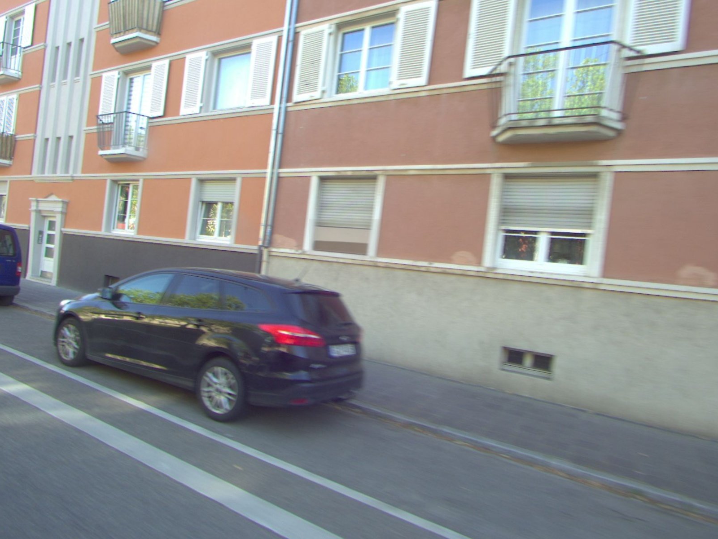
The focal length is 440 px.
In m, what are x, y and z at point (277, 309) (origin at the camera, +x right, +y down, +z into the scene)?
(-0.82, 0.38, 4.36)

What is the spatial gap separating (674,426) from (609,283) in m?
2.00

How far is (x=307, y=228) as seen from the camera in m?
9.35

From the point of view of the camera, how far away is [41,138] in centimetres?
1499

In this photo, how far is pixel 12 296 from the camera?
947 cm

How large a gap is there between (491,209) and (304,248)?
12.6 ft

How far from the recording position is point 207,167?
432 inches

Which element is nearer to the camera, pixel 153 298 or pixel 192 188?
pixel 153 298

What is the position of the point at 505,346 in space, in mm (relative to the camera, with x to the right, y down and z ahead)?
(2366, 1206, 7255)

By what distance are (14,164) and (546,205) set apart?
1814 cm

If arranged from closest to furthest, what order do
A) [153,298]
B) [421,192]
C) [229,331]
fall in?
[229,331], [153,298], [421,192]

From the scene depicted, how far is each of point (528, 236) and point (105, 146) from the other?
40.1 ft

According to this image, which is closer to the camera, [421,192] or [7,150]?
[421,192]

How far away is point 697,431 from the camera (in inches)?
237

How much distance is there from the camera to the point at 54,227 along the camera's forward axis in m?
13.9

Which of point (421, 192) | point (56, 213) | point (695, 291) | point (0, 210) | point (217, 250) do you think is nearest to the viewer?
point (695, 291)

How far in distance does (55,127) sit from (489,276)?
15.1m

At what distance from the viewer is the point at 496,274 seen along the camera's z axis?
7367 mm

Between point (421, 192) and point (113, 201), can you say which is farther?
point (113, 201)

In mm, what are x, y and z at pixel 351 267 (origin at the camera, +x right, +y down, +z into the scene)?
(-150, -47, 8717)

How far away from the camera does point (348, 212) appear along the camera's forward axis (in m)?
9.10

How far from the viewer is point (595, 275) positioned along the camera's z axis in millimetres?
6790

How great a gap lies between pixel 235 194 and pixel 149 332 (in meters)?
6.03
